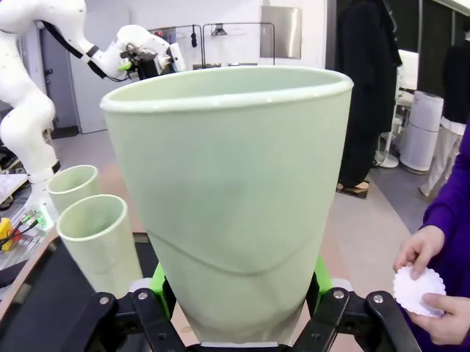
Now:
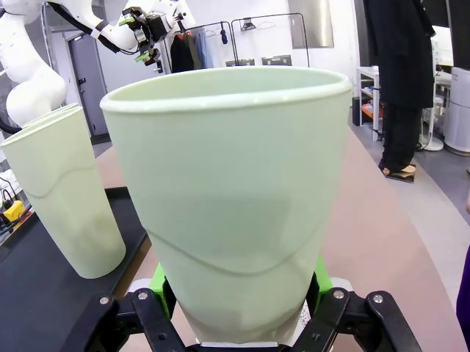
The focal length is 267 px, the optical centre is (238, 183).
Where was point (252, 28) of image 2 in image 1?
[223, 34]
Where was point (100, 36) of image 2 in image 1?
[90, 62]
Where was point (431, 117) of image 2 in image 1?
[389, 135]
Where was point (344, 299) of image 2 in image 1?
on the gripper
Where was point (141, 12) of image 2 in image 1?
[136, 51]
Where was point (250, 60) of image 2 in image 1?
[216, 65]
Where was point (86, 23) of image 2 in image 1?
[77, 48]
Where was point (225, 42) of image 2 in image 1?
[194, 46]
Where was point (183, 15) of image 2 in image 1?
[175, 59]
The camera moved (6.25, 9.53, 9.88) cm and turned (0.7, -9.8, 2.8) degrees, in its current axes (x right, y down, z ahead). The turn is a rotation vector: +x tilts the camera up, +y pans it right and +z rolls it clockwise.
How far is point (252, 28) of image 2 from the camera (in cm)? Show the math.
Same point in image 1: (223, 34)
Lens distortion: too large to triangulate
Depth by eye ≈ 326.7 cm
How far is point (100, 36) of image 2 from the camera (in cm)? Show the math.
Same point in image 1: (90, 62)
Lens distortion: too large to triangulate
Depth by eye ≈ 63.9 cm
